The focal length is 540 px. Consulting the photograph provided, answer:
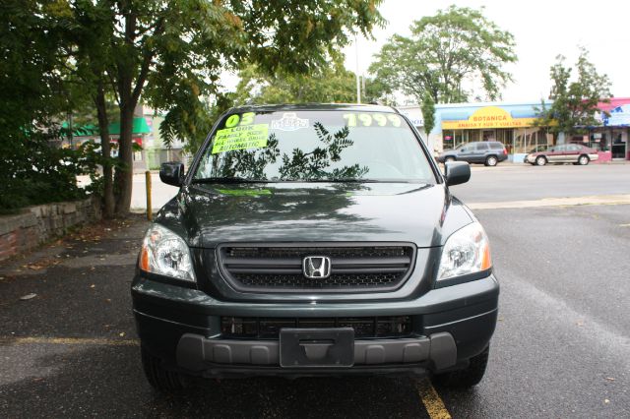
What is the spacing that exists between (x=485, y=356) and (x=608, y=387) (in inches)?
33.1

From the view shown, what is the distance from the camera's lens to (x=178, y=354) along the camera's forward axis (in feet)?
8.27

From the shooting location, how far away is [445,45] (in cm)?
5216

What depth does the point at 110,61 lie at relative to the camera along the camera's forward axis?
755 centimetres

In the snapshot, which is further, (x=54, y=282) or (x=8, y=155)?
(x=8, y=155)

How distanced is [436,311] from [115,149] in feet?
31.5

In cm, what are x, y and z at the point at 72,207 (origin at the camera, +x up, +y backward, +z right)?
(4, -883, -397)

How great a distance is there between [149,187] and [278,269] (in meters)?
9.17

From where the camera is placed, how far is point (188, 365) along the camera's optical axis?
250 cm

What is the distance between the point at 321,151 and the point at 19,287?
3.80 meters

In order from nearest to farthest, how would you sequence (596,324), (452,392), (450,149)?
(452,392), (596,324), (450,149)

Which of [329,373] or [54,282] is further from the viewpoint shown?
[54,282]

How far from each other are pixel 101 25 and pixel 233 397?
529cm

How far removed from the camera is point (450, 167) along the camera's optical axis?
12.7 ft

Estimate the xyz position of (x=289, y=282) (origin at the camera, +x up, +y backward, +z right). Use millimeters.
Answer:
(-346, -2547, -118)

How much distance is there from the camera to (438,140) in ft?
140

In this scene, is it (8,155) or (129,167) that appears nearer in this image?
(8,155)

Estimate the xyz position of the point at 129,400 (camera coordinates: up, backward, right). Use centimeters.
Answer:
(-108, -306, -105)

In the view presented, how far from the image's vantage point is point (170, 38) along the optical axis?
7.57m

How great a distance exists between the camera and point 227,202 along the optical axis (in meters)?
3.00

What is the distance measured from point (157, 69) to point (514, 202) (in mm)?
8754

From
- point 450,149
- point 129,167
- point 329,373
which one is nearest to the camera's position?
point 329,373

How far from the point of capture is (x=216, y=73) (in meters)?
10.4
